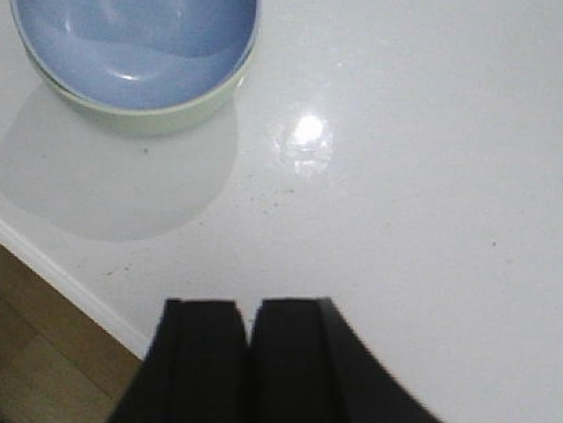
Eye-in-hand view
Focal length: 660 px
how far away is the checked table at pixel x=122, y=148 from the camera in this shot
This photo doesn't show any checked table.
Estimate the camera's range to the table at pixel x=457, y=132.
The camera is separated from the table at pixel x=457, y=132 by 425 mm.
how far between the spot at x=241, y=99 and the spot at x=267, y=189
The Euclidean distance from the spot at x=241, y=99 to the spot at x=267, y=189 measures 66 mm.
